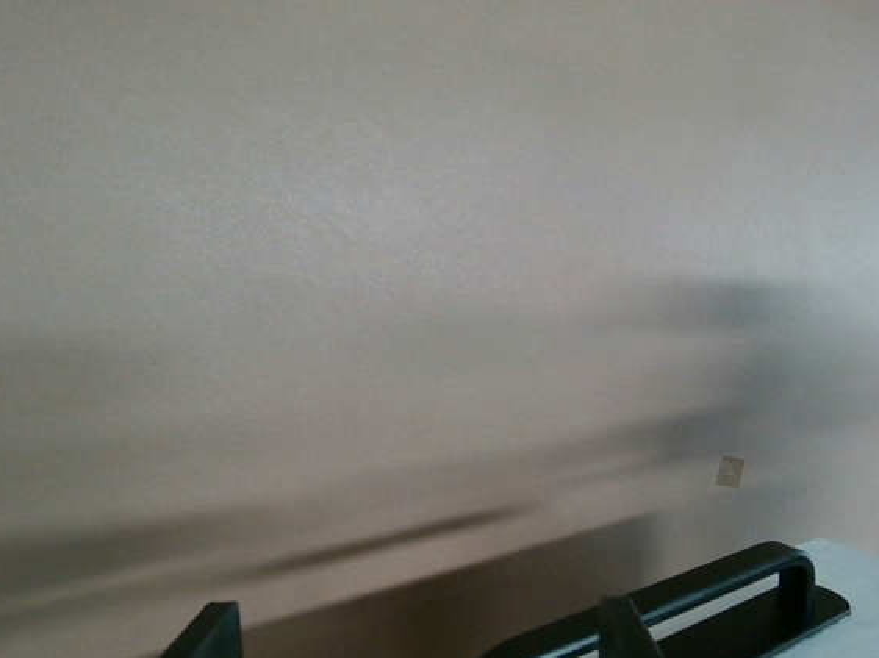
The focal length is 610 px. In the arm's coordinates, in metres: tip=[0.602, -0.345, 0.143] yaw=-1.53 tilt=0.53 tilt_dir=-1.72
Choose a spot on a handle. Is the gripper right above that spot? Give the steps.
Handle: at (559, 641)
Spot straight below the gripper: (285, 466)
Offset right in the image ~ 0.052 m
Offset up in the image ~ -0.031 m
Image right, in the arm's axes = (cos(yaw), sin(yaw)) = (cos(-1.53), sin(-1.53)) = (0.041, -0.999)
Image up, in the arm's axes = (-sin(yaw), cos(yaw)) = (0.999, 0.041)
Move = offset right * image right + offset up * image up = 0.052 * (0.041, -0.999) + (-0.031) * (0.999, 0.041) = (-0.029, -0.053) m
Goal = tip + move = (0.602, -0.345) + (-0.029, -0.053) = (0.573, -0.398) m
Distance to move = sqrt((-0.029)**2 + (-0.053)**2) = 0.060 m
Lined up (within 0.02 m)? 0.060 >= 0.02, so no
